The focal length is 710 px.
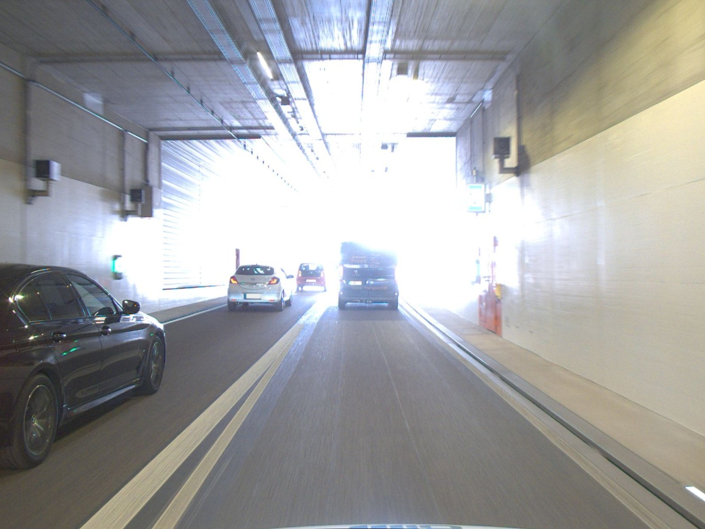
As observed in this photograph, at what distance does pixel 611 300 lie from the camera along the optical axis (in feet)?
27.9

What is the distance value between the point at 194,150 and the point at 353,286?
21.6 feet

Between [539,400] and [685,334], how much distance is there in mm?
1961

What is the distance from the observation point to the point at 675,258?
6.85 m

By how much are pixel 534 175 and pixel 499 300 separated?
3.69 metres

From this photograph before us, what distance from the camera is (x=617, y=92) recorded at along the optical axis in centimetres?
823

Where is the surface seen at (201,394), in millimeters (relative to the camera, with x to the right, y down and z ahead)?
(-1771, 1452, 8374)

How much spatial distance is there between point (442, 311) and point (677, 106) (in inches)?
578

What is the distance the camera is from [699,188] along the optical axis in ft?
20.9

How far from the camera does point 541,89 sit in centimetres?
1143

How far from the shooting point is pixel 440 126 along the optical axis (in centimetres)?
1992

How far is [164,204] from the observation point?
2135 centimetres

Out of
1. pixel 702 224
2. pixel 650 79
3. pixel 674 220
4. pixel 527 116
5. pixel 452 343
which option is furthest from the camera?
pixel 452 343

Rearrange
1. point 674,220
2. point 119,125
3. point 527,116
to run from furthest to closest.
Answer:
point 119,125
point 527,116
point 674,220

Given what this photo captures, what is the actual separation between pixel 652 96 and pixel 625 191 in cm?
117

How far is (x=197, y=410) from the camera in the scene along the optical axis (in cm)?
744

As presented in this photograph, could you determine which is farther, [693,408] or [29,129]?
[29,129]

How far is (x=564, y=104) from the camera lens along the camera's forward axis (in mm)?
10261

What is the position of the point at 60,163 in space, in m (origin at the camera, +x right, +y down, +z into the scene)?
(-5.78, -1.89, 14.20)

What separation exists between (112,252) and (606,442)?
1358 centimetres

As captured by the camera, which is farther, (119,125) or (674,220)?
(119,125)

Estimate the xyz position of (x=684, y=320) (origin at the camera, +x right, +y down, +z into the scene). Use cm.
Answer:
(316, 51, 670)

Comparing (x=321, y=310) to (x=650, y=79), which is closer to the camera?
(x=650, y=79)
